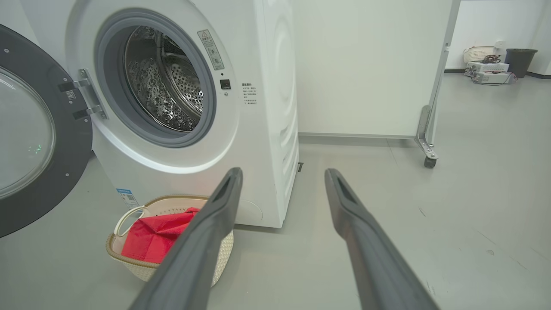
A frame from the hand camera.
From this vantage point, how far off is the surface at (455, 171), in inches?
36.5 inches from the camera.
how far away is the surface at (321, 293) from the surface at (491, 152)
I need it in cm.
Best guess: 118.1 centimeters.
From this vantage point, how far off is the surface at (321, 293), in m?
Its depth is about 0.542 meters.
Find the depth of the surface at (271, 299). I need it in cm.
Roughly 54.1 centimeters.
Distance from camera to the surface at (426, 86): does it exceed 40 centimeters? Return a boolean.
True
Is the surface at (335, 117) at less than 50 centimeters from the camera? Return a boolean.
False
